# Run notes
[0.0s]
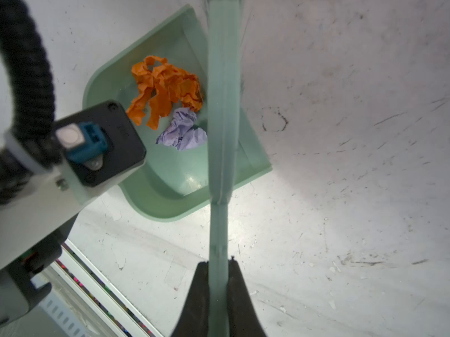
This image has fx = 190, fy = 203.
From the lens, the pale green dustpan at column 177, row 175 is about 19.1 centimetres away.
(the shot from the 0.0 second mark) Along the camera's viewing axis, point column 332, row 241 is 17.9 centimetres out.
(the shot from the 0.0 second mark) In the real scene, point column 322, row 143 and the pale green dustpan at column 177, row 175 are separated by 13.6 centimetres, point to point.
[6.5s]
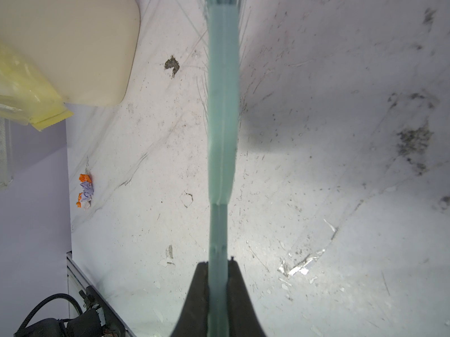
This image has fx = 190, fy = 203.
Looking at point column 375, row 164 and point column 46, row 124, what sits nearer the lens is point column 375, row 164.
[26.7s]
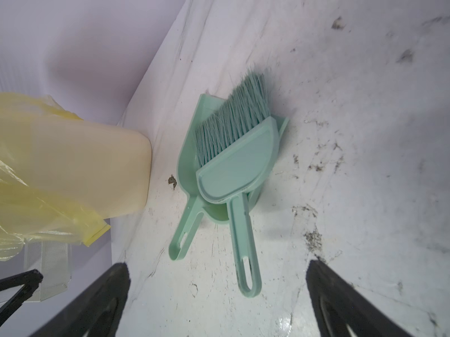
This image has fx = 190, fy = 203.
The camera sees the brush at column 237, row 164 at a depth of 20.4 centimetres.
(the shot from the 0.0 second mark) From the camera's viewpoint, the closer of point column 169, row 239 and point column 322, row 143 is point column 322, row 143.
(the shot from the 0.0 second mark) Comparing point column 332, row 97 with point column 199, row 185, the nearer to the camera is point column 332, row 97.
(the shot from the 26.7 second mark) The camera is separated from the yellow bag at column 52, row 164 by 29.5 centimetres.
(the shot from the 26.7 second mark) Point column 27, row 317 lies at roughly 55.4 centimetres from the camera.
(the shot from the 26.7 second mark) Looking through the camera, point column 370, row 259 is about 14.2 centimetres away.
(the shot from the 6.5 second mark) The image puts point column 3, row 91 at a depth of 21.2 centimetres.
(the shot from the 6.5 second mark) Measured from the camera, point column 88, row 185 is 44.0 centimetres away.
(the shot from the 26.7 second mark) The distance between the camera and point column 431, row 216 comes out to 12.1 centimetres.
